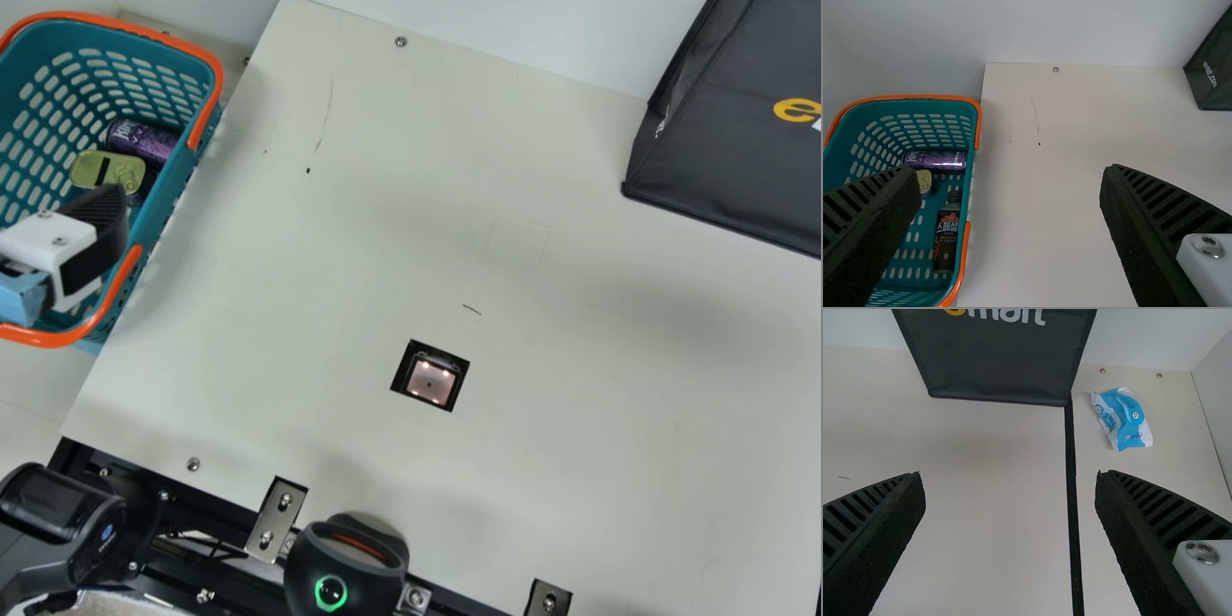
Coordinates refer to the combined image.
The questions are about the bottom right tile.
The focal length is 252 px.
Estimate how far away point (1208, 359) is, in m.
0.556
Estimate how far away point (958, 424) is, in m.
0.498
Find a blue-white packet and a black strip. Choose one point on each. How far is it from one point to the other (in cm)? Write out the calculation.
Blue-white packet: at (1122, 418), depth: about 46.5 cm
Black strip: at (1072, 495), depth: about 45.5 cm
Offset in the image plane: about 16.9 cm
Depth offset = 46.5 - 45.5 = 1.0 cm
Straight-line distance = sqrt(offset in the image plane^2 + depth offset^2) = sqrt(16.9^2 + 1.0^2) = 16.9 cm
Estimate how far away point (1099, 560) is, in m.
0.410
